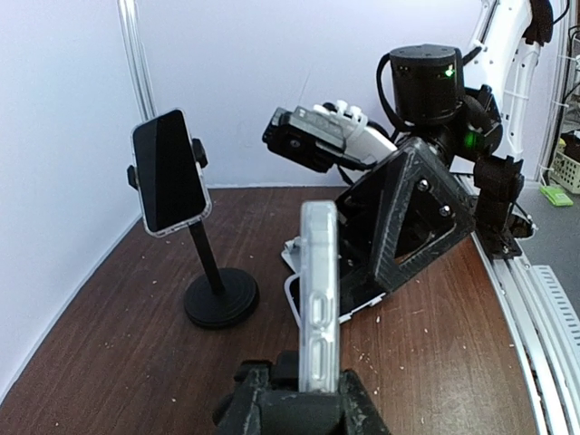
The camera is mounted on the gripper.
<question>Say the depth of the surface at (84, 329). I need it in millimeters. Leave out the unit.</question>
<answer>384</answer>
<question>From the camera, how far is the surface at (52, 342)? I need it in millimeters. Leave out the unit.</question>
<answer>359</answer>
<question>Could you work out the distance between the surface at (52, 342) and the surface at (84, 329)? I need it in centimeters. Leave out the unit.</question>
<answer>7.0</answer>
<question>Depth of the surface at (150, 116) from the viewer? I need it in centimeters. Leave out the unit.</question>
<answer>68.9</answer>
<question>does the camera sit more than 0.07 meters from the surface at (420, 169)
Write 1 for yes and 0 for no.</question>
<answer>1</answer>
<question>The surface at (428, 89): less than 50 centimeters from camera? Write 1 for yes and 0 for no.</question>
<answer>1</answer>
